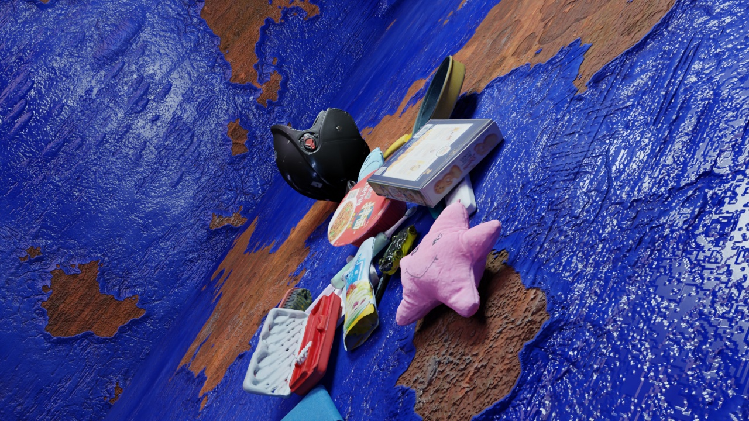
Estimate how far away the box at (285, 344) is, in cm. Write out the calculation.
Edges: (332, 292), (298, 395)
True size ≈ 18.3 cm
Size in the image = √((332 - 298)² + (395 - 292)²) = 108 px
Focal length ≈ 540 px
Depth = focal length · true size / size in the image = 540 · 18.3 / 108 = 91.5 cm
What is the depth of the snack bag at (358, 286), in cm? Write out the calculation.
Edges: (361, 244), (361, 344)
True size ≈ 16.8 cm
Size in the image = 344 - 244 = 100 px
Depth = focal length · true size / size in the image = 540 · 16.8 / 100 = 90.7 cm
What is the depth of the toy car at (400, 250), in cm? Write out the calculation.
Edges: (412, 225), (384, 274)
True size ≈ 9.5 cm
Size in the image = √((412 - 384)² + (274 - 225)²) = 56 px
Depth = focal length · true size / size in the image = 540 · 9.5 / 56 = 91.6 cm
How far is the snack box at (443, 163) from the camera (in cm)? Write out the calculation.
Edges: (395, 199), (477, 118)
True size ≈ 20.0 cm
Size in the image = √((477 - 395)² + (199 - 118)²) = 115 px
Depth = focal length · true size / size in the image = 540 · 20.0 / 115 = 93.9 cm
